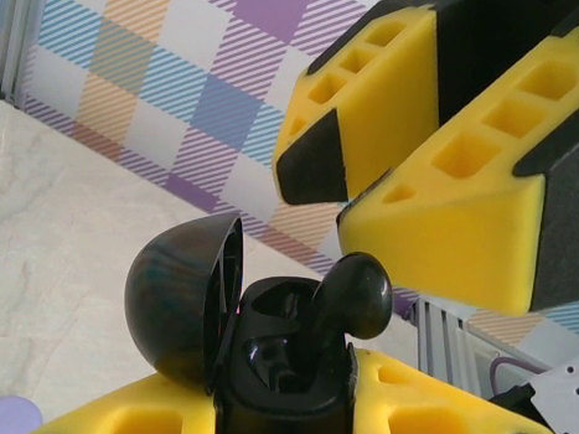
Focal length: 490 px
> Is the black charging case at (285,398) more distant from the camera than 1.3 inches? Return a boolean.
true
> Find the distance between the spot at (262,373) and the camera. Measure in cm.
It's 7.5 centimetres away.
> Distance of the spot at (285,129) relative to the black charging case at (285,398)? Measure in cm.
It's about 7.9 centimetres.
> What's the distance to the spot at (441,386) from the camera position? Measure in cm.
About 7.4 centimetres from the camera.
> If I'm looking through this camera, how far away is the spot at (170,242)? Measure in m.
The camera is 0.079 metres from the spot at (170,242).
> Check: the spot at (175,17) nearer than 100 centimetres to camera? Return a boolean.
true
